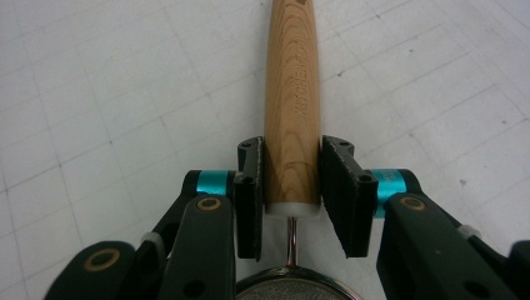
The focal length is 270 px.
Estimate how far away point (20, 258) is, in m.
0.107
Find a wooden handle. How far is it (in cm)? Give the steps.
Pixel: (291, 91)
Edges: (265, 108), (319, 108)
Apparent size = 319 - 265 = 54 px
Actual size ~ 1.9 cm
Depth = focal length * actual size / apparent size = 270 * 1.9 / 54 = 9.5 cm
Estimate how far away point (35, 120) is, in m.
0.126
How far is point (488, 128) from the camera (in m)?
0.116
